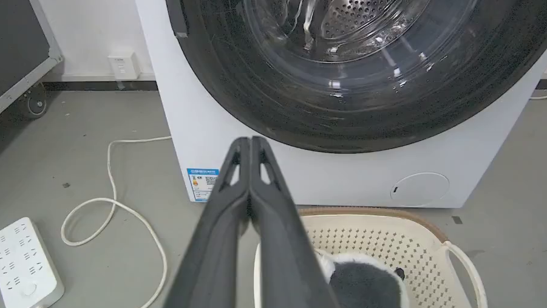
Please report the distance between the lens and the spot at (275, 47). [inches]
17.8 inches
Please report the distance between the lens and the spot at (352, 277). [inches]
18.4 inches
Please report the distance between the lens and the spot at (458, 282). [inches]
17.5 inches
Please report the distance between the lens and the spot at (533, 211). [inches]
27.3 inches
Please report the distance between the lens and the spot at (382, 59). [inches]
18.4 inches
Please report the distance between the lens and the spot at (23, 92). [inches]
34.3 inches
